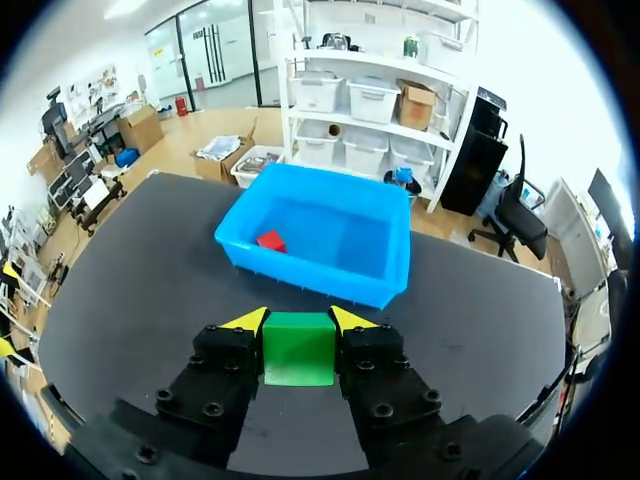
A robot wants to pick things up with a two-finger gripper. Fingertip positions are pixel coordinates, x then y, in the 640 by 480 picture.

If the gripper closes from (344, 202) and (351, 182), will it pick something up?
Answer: Yes

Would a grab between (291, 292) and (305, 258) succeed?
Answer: Yes

